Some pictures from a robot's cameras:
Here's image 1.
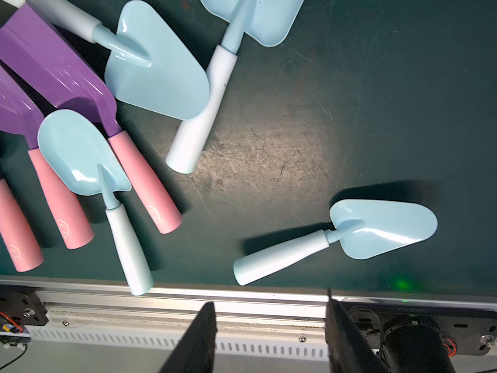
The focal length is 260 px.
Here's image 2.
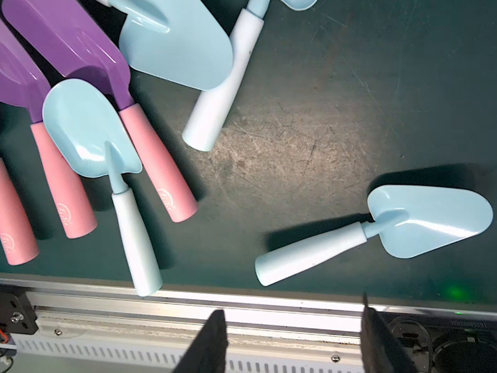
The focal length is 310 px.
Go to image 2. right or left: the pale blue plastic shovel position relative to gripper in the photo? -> left
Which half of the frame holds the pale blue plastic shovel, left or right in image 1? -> right
